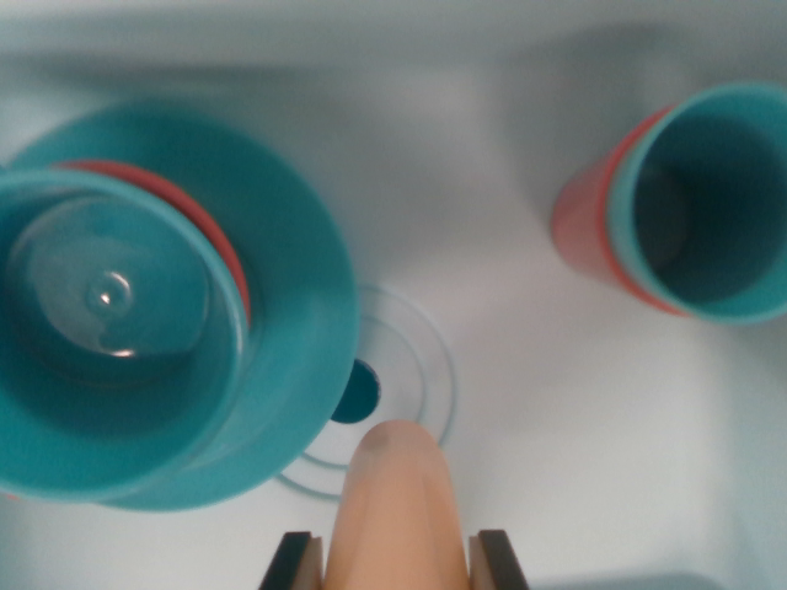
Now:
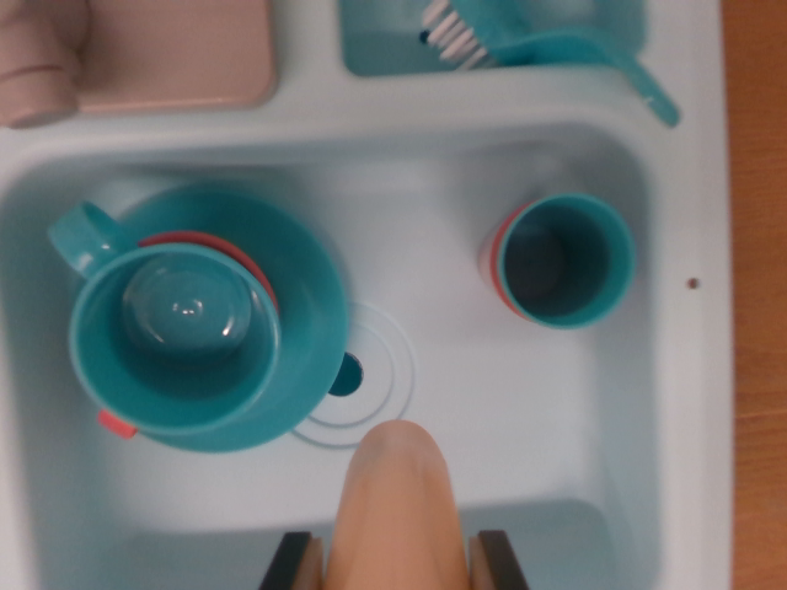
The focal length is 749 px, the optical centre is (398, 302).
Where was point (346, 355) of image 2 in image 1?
[356, 364]
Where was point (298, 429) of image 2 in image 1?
[286, 473]
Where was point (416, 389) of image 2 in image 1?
[459, 413]
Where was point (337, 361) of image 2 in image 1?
[343, 373]
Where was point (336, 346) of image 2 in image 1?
[342, 350]
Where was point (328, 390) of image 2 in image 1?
[331, 415]
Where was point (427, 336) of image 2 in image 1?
[475, 335]
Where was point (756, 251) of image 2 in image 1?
out of view
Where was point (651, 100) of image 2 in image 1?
out of view
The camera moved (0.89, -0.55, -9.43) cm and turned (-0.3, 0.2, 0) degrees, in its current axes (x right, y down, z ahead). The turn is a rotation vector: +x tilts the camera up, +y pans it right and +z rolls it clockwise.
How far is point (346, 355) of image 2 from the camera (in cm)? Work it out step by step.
In image 1: (356, 364)
Lens distortion: small
Without the rotation = (356, 364) rotated by (0.3, -0.2, 0) degrees = (353, 360)
Disparity in x = 353 − 346 = 7 px, too small to triangulate
Depth by eye ≈ 29.4 cm
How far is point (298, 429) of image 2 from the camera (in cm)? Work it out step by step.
In image 1: (286, 473)
Lens distortion: small
Without the rotation = (286, 473) rotated by (0.3, -0.2, 0) degrees = (283, 469)
Disparity in y = 469 − 429 = 40 px
Pixels from centre = 469 − 302 = 167 px
Depth = (focal length × move down − pixels from centre × move ahead) ÷ disparity = (749 × (-0.55) − 167 × (-9.43)) ÷ 40 = (-411.95 − (-1574.81)) ÷ 40 = 1162.86 ÷ 40 = 29.1 cm
